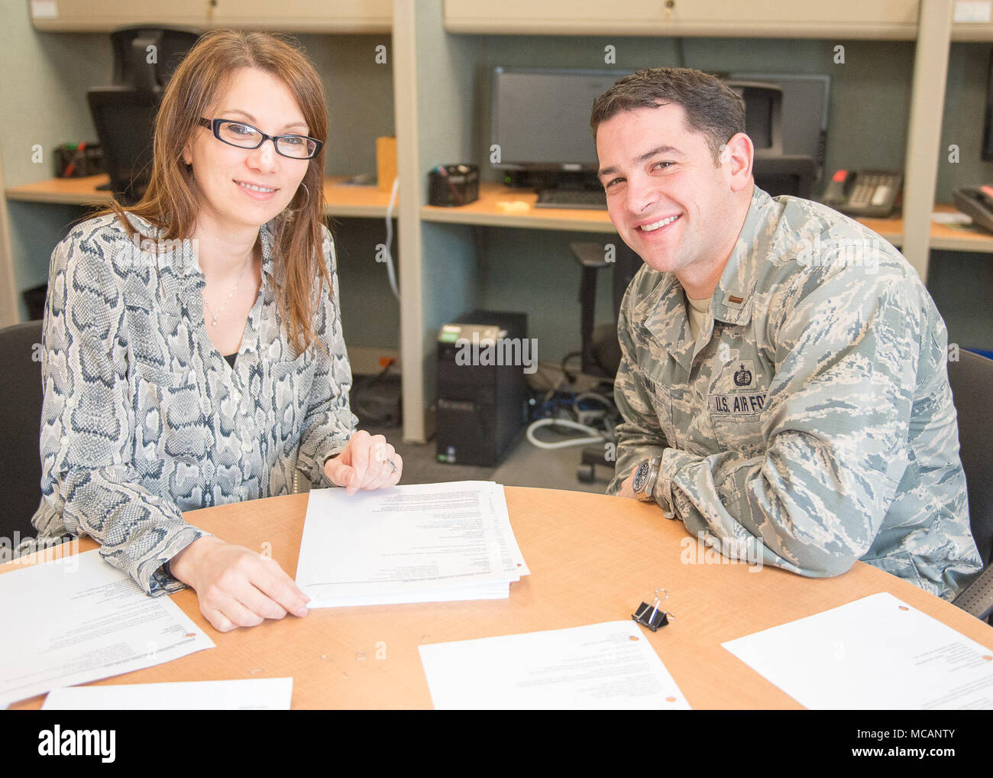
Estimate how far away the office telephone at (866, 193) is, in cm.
284.2
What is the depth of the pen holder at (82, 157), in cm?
338.1
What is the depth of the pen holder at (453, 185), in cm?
290.0
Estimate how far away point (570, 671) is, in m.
0.856
